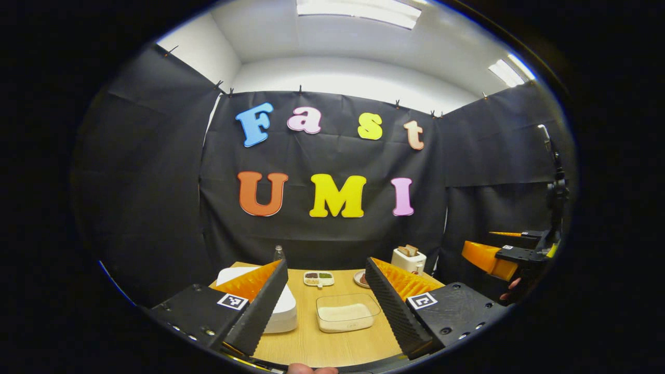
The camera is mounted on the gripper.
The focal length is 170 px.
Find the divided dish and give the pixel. 318,279
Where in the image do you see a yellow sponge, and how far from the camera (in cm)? No yellow sponge visible.
